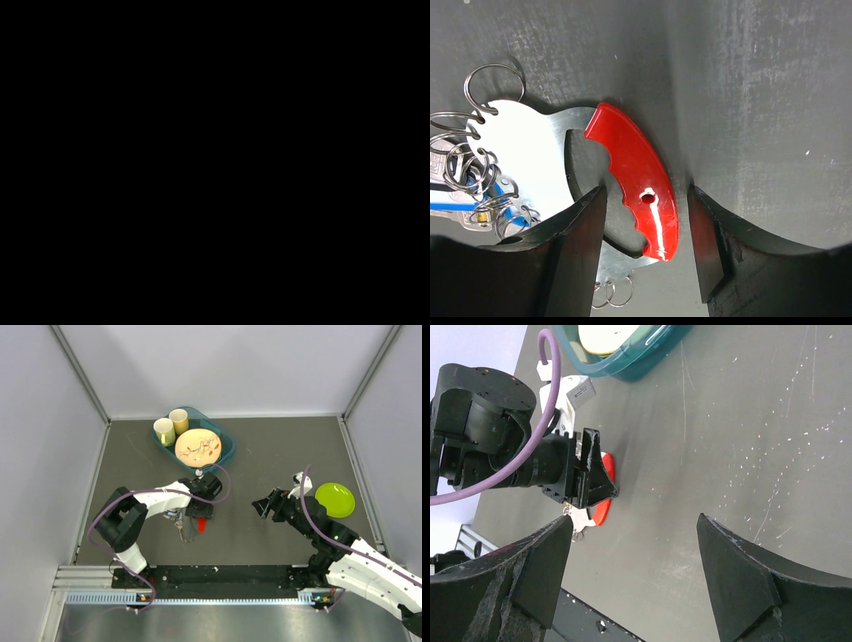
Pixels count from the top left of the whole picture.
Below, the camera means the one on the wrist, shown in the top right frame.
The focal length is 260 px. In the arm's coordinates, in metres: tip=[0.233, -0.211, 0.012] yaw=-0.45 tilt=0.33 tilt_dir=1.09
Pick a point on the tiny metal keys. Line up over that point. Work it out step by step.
Tiny metal keys: at (477, 221)
Spot straight below the gripper: (646, 192)
Offset right in the picture ~ -0.110 m
Offset up in the picture ~ -0.024 m
Picture right, in the arm's axes = (cos(yaw), sin(yaw)) = (cos(-0.45), sin(-0.45)) = (0.900, -0.435)
Picture up, in the arm's axes = (-sin(yaw), cos(yaw)) = (0.435, 0.900)
Move = offset right * picture right + offset up * picture up = -0.110 * (0.900, -0.435) + (-0.024) * (0.435, 0.900) = (-0.109, 0.026) m
Target = tip + move = (0.233, -0.211) + (-0.109, 0.026) = (0.124, -0.185) m
Distance to move = sqrt((-0.109)**2 + 0.026**2) = 0.112 m
Lined up already (within 0.02 m)? 0.112 >= 0.02, so no
